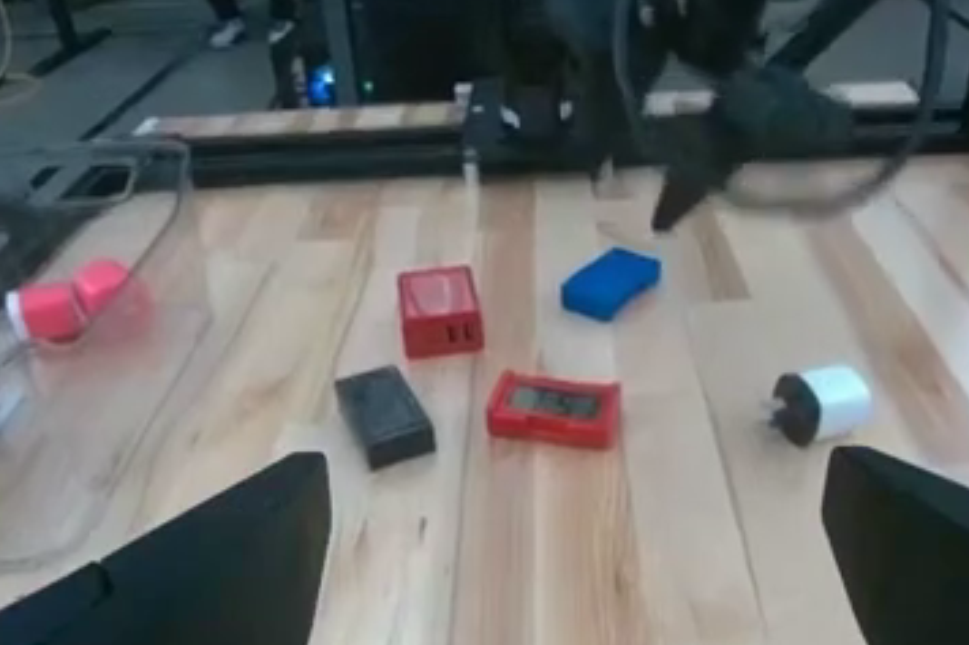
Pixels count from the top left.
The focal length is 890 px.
If y increases upward from the bottom of the image, is the y of the digital display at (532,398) minus the y of the red block at (439,298) positive or negative?
A. positive B. negative
B
If fog creeps into the image from the top edge, which of the digital display or the red block at (439,298) is swallowed first?
A. the digital display B. the red block
B
